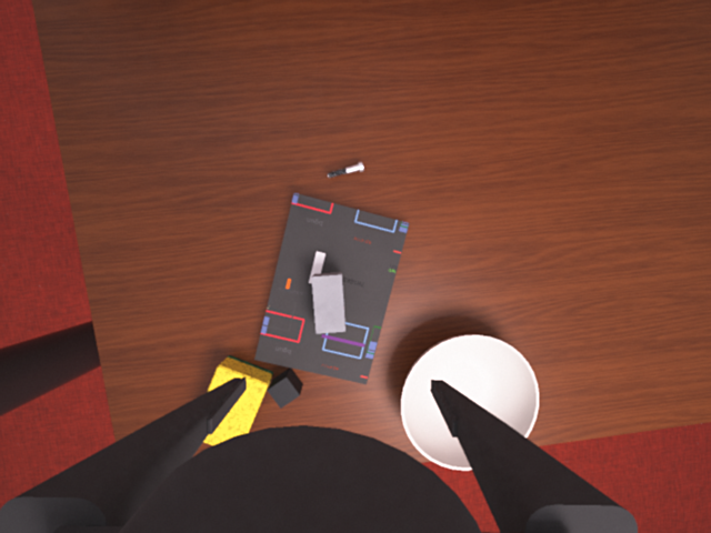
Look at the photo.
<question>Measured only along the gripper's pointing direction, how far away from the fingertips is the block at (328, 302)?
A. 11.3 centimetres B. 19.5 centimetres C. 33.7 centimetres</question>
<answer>B.</answer>
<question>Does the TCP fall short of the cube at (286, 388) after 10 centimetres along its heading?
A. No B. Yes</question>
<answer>B.</answer>
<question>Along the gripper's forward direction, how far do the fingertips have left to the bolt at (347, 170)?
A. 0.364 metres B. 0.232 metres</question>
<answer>B.</answer>
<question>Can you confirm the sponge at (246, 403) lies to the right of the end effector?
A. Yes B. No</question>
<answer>B.</answer>
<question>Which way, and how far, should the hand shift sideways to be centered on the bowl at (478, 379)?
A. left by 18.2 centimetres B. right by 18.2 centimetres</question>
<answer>B.</answer>
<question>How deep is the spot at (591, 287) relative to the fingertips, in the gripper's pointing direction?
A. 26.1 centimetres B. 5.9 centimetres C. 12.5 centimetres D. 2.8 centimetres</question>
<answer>A.</answer>
